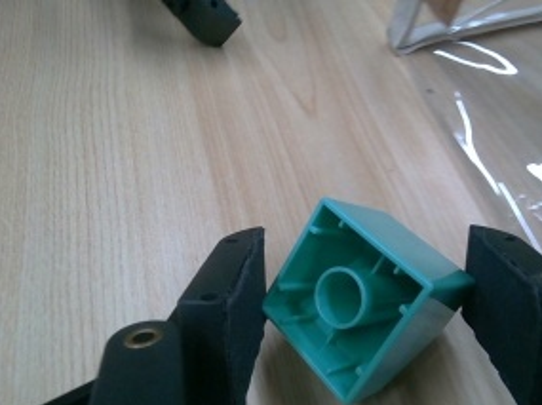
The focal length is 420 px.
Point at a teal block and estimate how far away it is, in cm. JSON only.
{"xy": [385, 278], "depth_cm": 8.4}
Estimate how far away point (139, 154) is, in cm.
14.9
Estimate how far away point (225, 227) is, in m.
0.133
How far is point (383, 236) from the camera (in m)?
0.081
